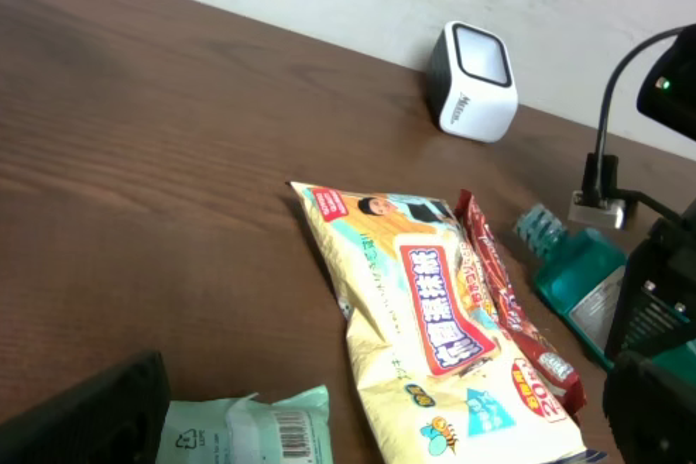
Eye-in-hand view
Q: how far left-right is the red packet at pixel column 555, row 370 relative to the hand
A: From here, 4.1 in to the right.
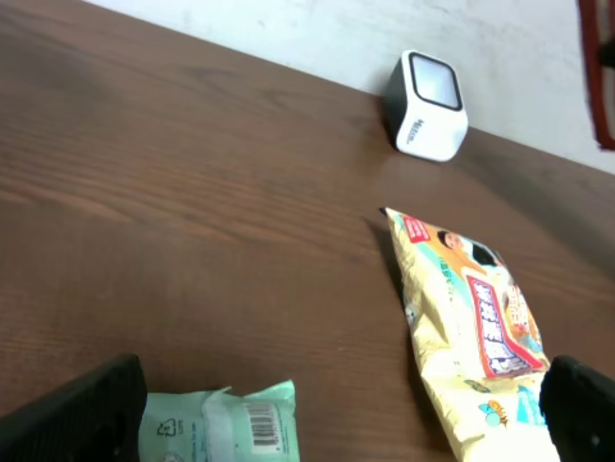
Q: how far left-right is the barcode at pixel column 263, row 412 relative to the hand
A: From here, 1.5 in to the left.
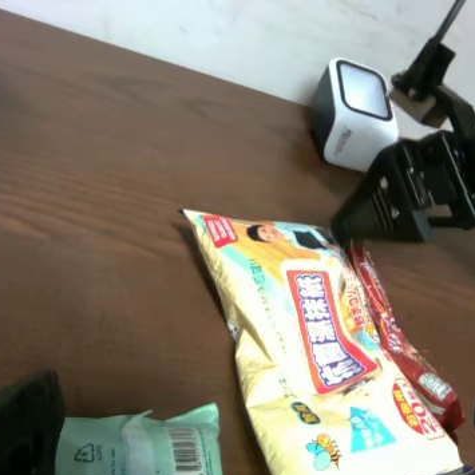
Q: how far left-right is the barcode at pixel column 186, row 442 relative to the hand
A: From here, 1.5 in to the left.
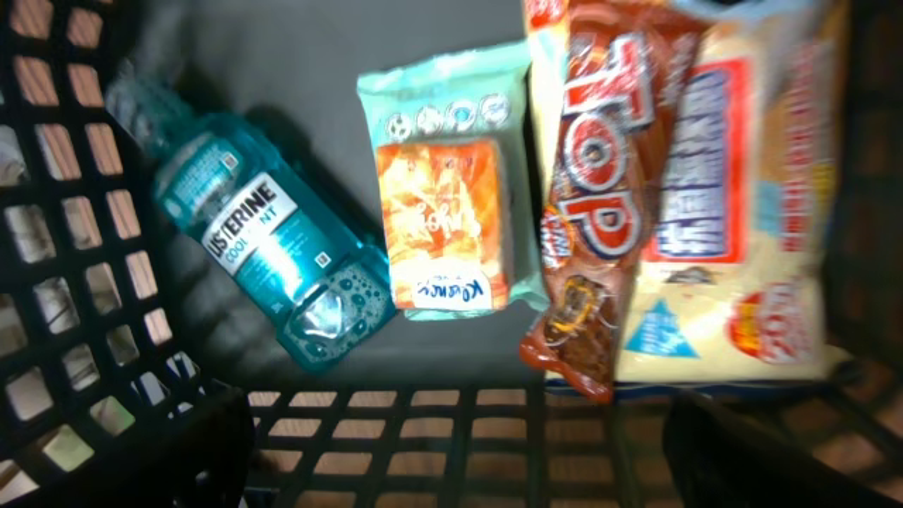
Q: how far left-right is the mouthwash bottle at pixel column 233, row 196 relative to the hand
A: From here, 4.2 in to the left.
